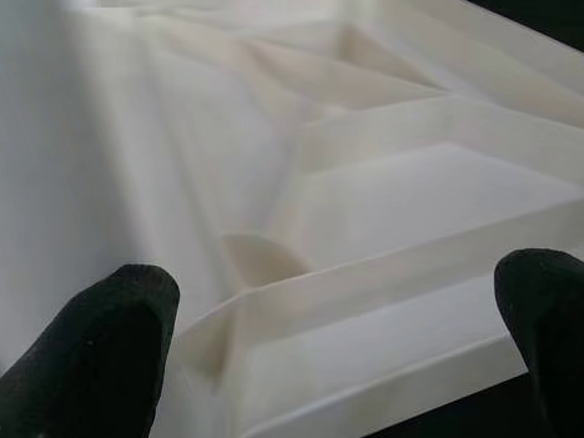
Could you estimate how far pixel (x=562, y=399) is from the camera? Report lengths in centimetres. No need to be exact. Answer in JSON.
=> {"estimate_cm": 8}
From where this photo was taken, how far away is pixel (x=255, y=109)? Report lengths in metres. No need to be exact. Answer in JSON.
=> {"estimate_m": 0.30}
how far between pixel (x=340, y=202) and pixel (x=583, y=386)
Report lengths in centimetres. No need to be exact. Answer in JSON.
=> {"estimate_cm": 16}
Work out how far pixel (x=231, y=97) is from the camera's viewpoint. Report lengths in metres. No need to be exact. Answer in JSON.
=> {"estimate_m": 0.30}
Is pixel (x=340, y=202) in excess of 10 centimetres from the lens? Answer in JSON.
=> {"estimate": true}
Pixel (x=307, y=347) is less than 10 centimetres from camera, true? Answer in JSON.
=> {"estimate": false}
